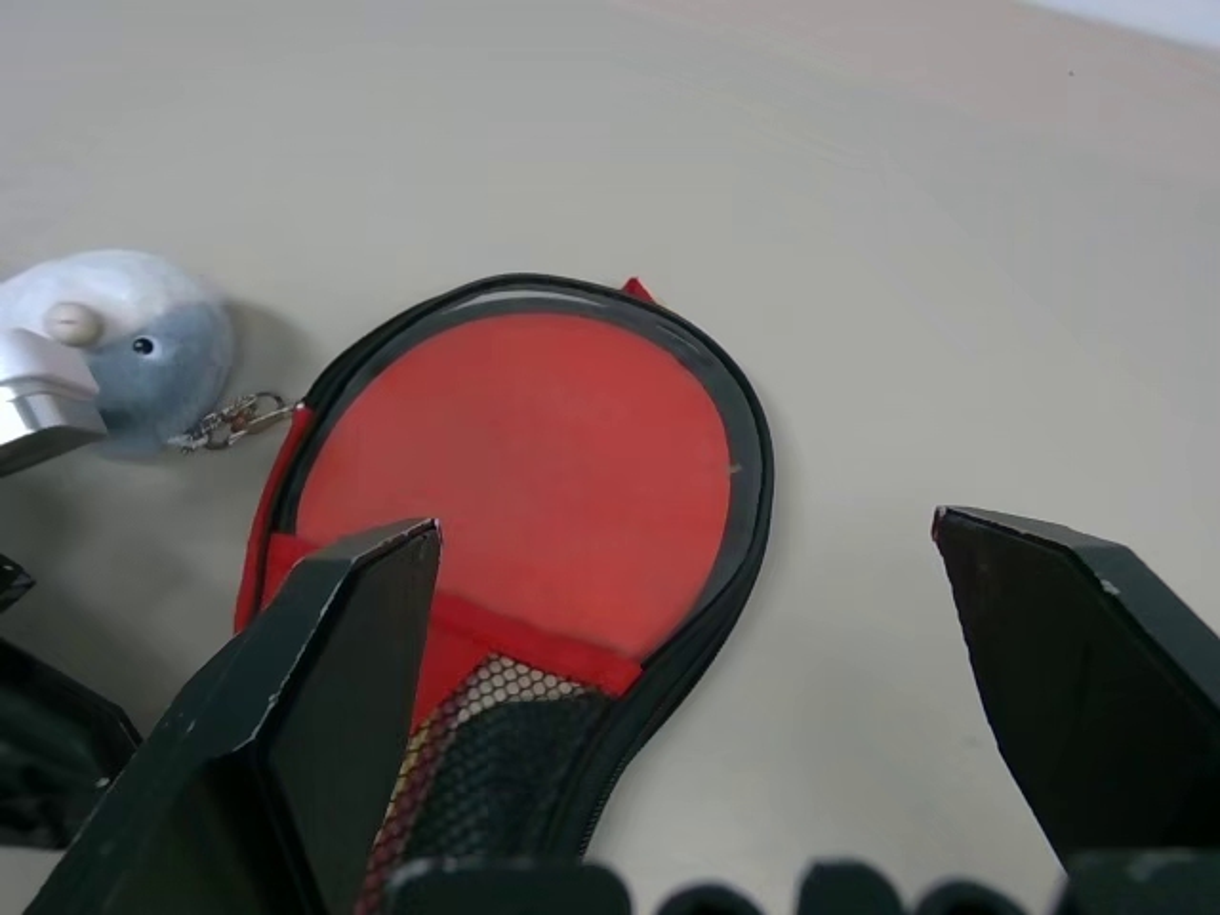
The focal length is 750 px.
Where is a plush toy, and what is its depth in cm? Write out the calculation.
Location: (149, 328)
Opposite edges: (62, 259), (205, 415)
Span in the image = √((205 − 62)² + (415 − 259)²) = 212 px
Physical span ≈ 7.6 cm
Depth = focal length × physical span ÷ span in the image = 750 × 7.6 ÷ 212 = 26.9 cm
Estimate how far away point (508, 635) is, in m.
0.24
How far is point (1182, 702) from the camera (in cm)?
6.2
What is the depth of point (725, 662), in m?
0.24
